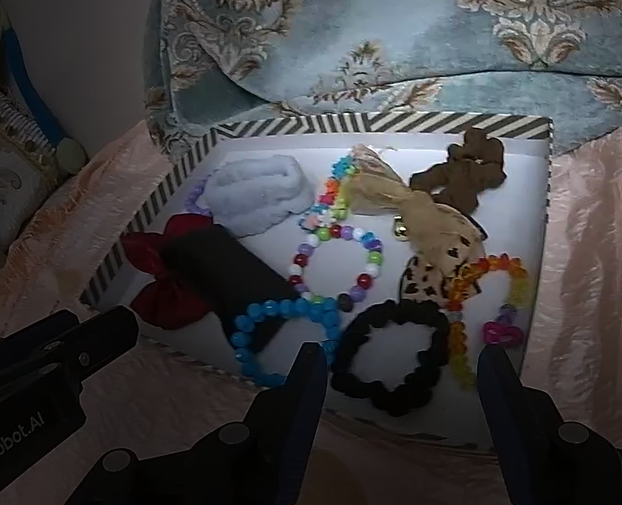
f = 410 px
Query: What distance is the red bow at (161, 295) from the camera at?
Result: 294 mm
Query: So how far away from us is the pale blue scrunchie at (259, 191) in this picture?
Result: 296 mm
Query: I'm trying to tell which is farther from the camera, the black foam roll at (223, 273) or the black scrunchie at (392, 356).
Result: the black foam roll
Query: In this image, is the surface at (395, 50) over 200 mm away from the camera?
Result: yes
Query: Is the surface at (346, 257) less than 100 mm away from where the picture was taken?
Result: no
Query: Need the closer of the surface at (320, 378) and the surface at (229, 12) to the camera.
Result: the surface at (320, 378)
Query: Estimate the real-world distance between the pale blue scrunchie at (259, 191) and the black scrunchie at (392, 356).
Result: 154 mm
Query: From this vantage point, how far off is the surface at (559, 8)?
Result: 265 mm
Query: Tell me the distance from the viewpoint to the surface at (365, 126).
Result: 328 mm
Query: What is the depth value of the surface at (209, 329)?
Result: 278 mm
